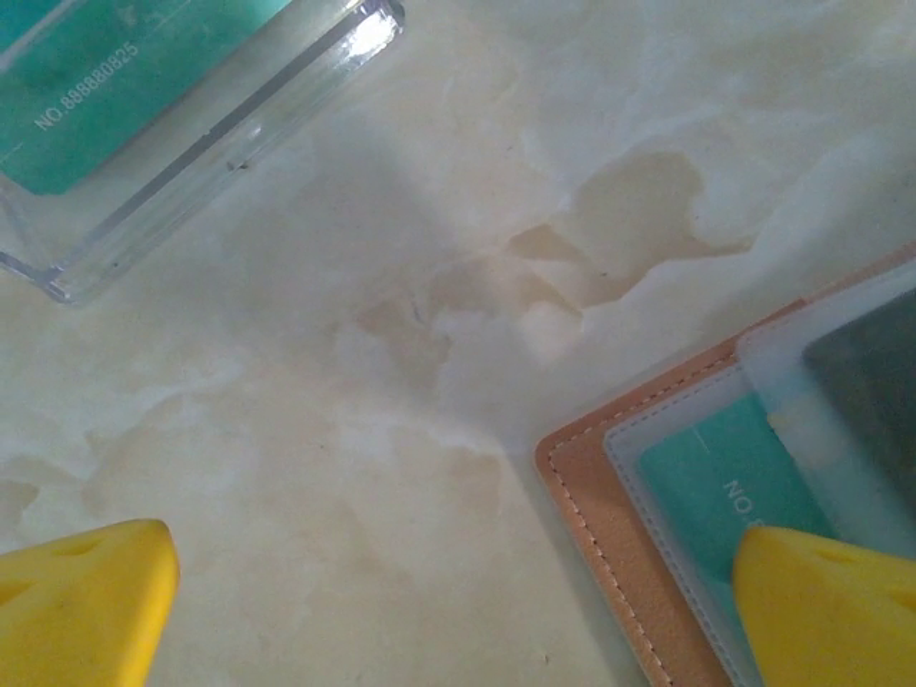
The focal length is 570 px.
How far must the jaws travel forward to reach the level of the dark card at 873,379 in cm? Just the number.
1.3
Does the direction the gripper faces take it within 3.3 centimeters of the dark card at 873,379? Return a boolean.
False
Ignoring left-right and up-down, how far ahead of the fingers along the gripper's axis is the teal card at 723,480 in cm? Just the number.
0.8
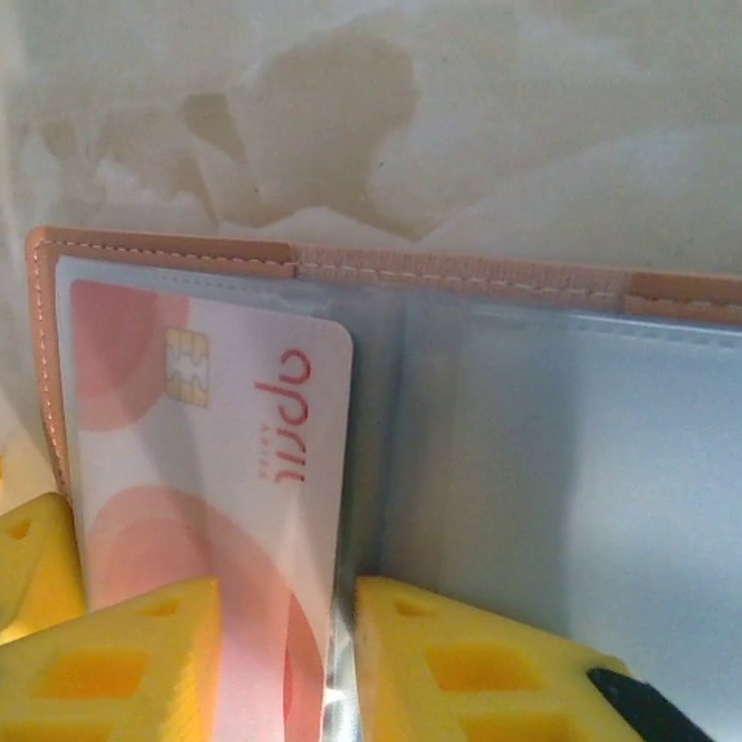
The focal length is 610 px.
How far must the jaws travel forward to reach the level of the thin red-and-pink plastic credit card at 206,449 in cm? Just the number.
0.9
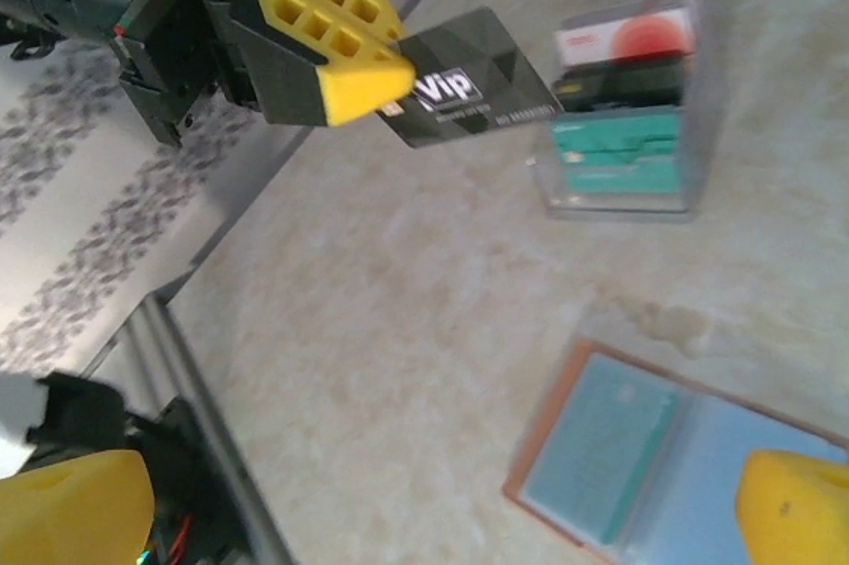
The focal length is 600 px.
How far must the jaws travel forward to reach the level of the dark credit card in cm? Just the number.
16.3
